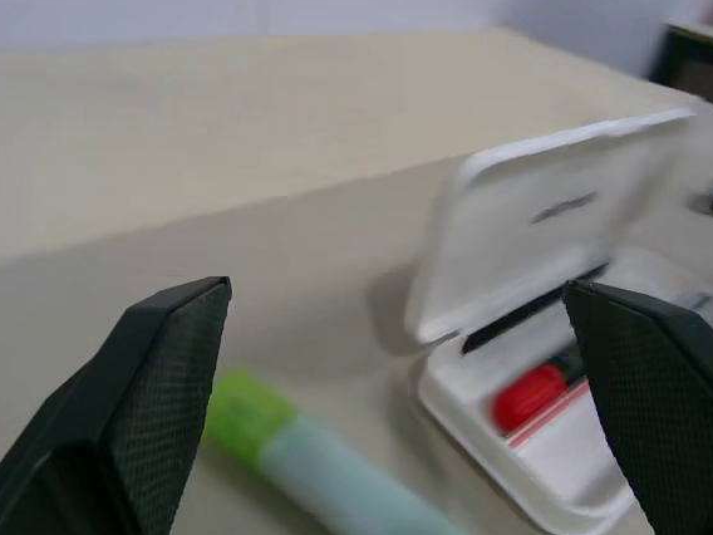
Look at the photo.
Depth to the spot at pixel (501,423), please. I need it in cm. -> Approximately 19.2 cm.
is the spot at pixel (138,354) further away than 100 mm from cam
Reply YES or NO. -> NO
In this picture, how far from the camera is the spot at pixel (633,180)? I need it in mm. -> Approximately 253 mm.
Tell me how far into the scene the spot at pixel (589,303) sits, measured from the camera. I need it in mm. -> Somewhere near 93 mm.
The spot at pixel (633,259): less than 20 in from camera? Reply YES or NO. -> YES
